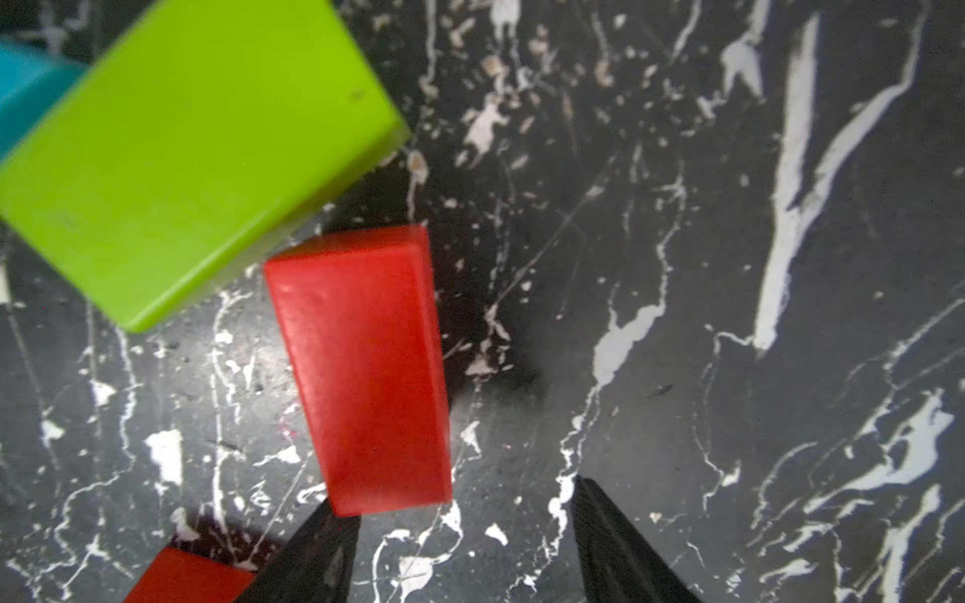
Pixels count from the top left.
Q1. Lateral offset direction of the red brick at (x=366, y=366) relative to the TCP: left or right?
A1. left

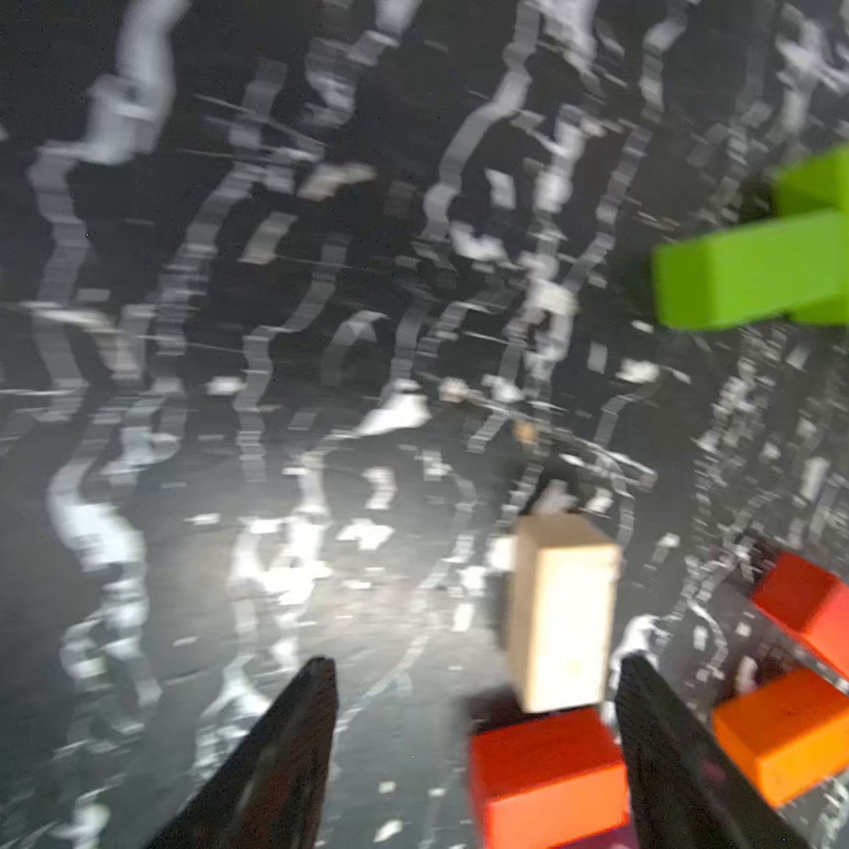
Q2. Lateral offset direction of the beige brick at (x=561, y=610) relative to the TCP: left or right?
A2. right

